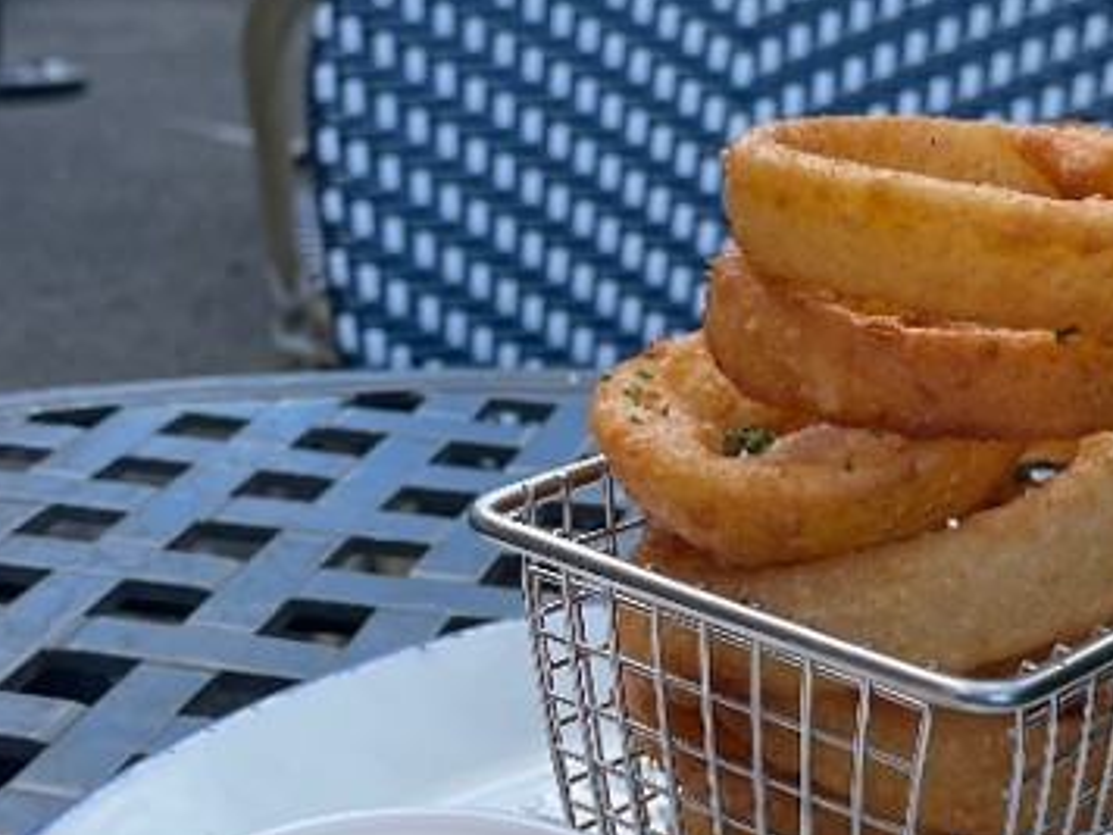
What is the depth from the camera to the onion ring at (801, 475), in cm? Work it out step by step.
Edges: (601, 380), (973, 513)
Physical size parallel to the image plane ≈ 7.4 cm
Apparent size = √((973 − 601)² + (513 − 380)²) = 395 px
Focal length ≈ 2210 px
Depth = focal length × physical size / apparent size = 2210 × 7.4 / 395 = 41.4 cm
